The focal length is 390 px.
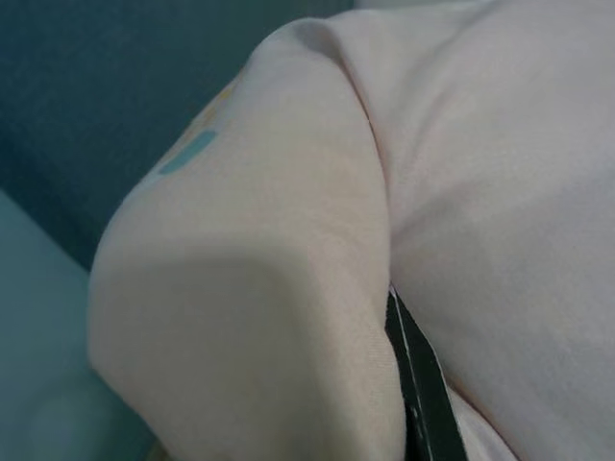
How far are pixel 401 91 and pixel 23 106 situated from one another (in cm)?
26.9

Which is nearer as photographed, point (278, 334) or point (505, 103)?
point (278, 334)

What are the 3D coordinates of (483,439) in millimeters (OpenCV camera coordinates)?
(32, 38, 71)

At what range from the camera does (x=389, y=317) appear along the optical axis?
75mm

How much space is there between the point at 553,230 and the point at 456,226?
2.1 cm

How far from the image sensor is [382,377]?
0.062 meters

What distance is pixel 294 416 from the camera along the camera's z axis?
61 millimetres

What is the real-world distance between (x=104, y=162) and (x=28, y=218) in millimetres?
110

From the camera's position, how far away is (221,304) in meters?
0.068

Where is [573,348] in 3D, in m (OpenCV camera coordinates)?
(0.052, 0.023, 0.076)

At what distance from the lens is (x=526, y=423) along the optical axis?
7.5cm

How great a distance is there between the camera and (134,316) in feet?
0.244

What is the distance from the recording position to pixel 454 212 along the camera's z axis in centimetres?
9.5

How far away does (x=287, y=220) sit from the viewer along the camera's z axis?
71 millimetres

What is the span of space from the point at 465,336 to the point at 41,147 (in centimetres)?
31.4

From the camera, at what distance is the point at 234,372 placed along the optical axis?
2.60 inches

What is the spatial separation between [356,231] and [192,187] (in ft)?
0.111

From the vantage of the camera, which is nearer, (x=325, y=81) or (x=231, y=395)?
(x=231, y=395)

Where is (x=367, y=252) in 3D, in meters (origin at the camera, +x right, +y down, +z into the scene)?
(0.012, 0.004, 0.075)

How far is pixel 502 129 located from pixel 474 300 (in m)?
0.049

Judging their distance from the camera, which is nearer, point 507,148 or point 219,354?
point 219,354
